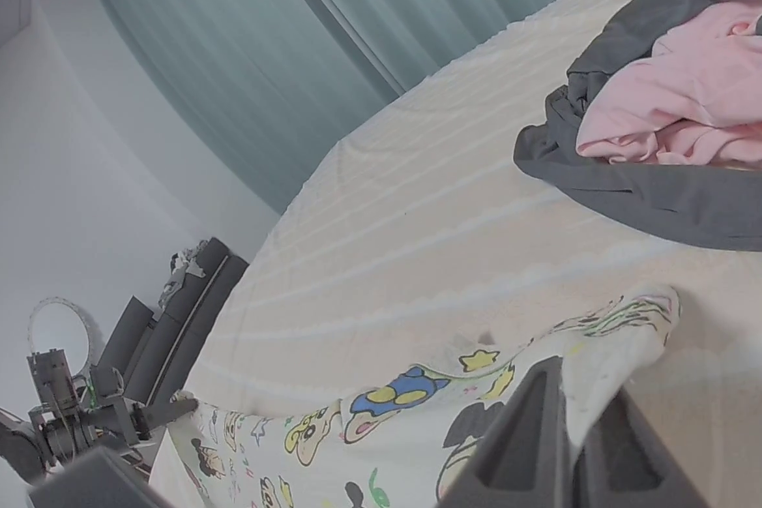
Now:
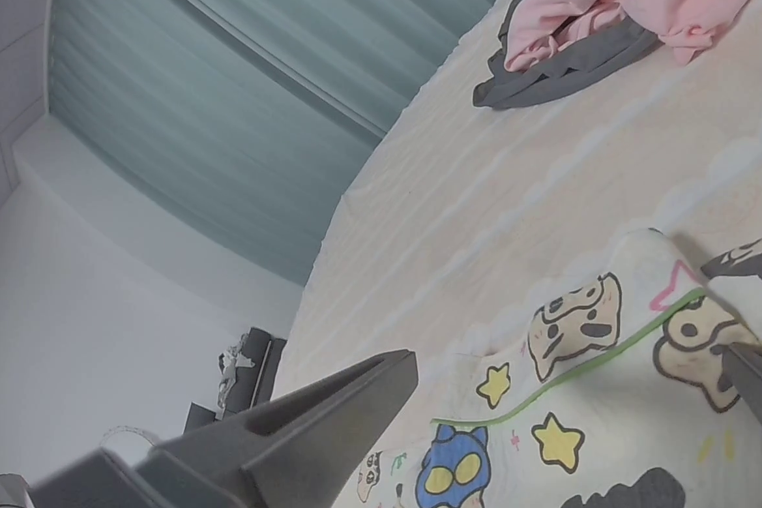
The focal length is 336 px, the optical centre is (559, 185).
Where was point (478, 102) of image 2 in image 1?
[521, 157]
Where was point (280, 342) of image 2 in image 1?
[239, 262]
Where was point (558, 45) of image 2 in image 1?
[658, 148]
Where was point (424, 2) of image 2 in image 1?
out of view
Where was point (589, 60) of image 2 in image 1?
[707, 213]
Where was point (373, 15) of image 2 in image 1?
out of view
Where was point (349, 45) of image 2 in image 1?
out of view
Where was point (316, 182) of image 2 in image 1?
[317, 116]
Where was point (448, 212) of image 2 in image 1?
[445, 302]
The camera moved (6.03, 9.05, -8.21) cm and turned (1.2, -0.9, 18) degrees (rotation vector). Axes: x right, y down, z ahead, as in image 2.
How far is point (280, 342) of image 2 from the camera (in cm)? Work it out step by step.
In image 1: (239, 262)
Lens distortion: too large to triangulate
Depth by eye ≈ 171.4 cm
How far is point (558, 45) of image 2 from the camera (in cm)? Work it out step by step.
In image 1: (658, 148)
Lens distortion: small
Corrected for the turn = (658, 148) rotated by (-1.2, 0.9, -18) degrees = (648, 125)
Parallax in x = 648 - 558 = 90 px
Pixels from centre = 648 - 559 = 89 px
Depth = (focal length * move right - pixels from centre * move ahead) / parallax = (336 * 6.03 - 89 * (-8.21)) / 90 = (2026.08 - (-730.69)) / 90 = 2756.77 / 90 = 30.6 cm
